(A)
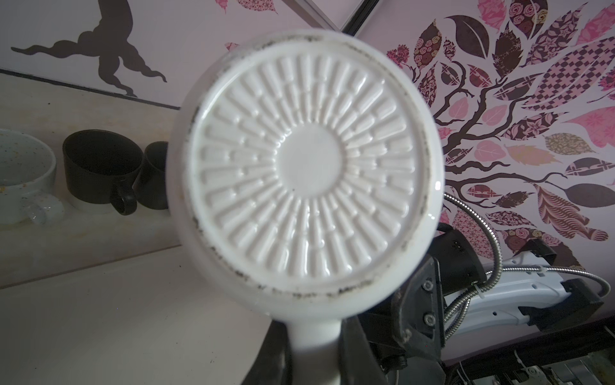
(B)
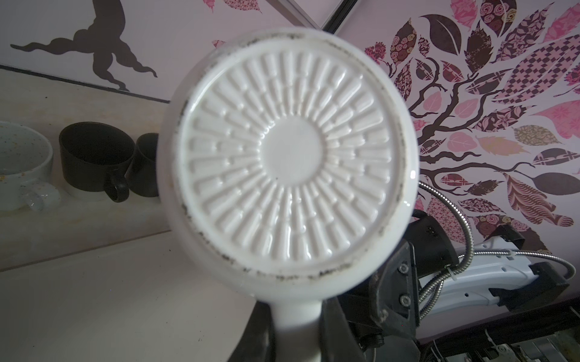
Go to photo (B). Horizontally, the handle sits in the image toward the left.
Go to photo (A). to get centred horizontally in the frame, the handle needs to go right.
